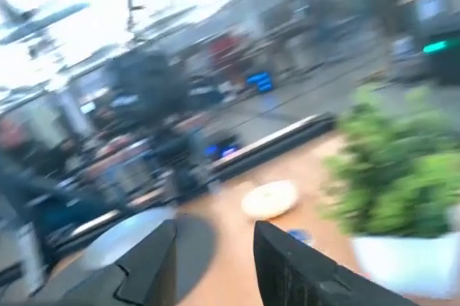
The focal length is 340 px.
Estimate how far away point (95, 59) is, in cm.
336.0
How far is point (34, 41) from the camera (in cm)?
319.6
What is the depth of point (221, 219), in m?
0.588
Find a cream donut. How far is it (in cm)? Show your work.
Location: (271, 199)
Edge pixels: (242, 210), (297, 191)
Apparent size = √((297 − 242)² + (210 − 191)²) = 58 px
Real size ≈ 9.6 cm
Depth = focal length × real size ÷ apparent size = 340 × 9.6 ÷ 58 = 56.3 cm
